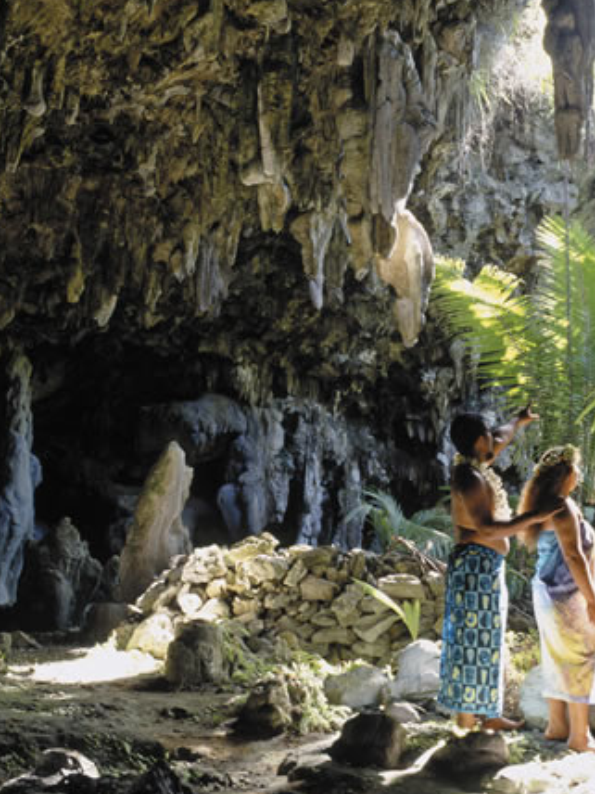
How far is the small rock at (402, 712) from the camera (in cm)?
595.7
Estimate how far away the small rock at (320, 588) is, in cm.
903.9
